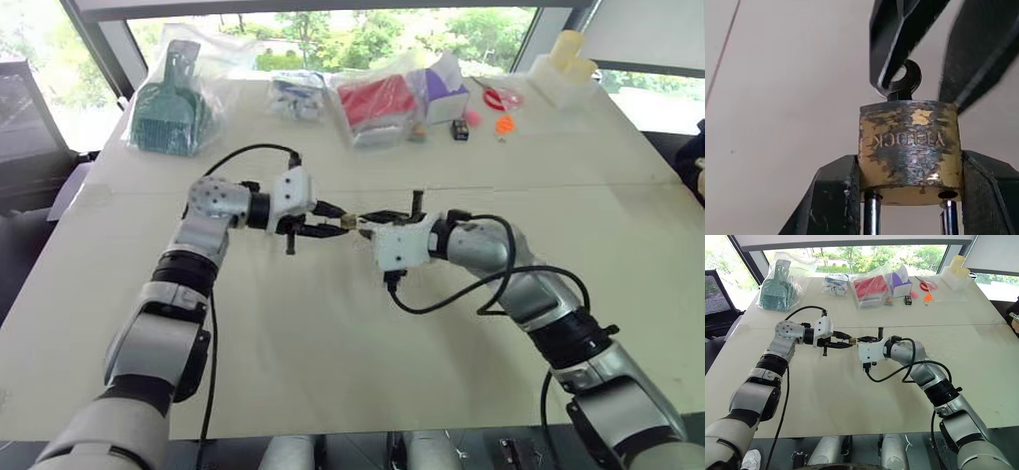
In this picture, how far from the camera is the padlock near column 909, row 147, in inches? The padlock near column 909, row 147 has a depth from the camera of 3.7 inches.
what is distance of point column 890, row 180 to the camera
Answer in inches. Point column 890, row 180 is at a depth of 3.6 inches.
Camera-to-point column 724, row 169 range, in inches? Relative to the camera, point column 724, row 169 sits at a depth of 8.5 inches.
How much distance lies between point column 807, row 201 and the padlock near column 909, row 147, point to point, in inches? As the crow flies, point column 807, row 201 to the padlock near column 909, row 147 is 1.1 inches.
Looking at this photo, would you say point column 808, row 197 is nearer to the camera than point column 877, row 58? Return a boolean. true
